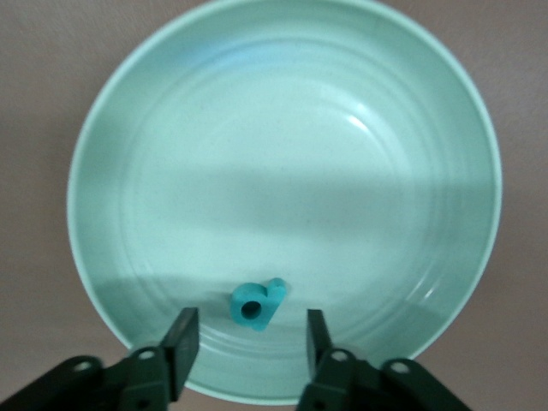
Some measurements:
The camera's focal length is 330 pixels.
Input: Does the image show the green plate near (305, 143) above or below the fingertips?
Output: above
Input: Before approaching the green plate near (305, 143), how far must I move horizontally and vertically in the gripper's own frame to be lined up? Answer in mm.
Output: right: 25 millimetres, then up: 90 millimetres
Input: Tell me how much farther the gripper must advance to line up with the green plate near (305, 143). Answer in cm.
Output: 0.9 centimetres
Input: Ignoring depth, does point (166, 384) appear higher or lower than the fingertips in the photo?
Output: lower
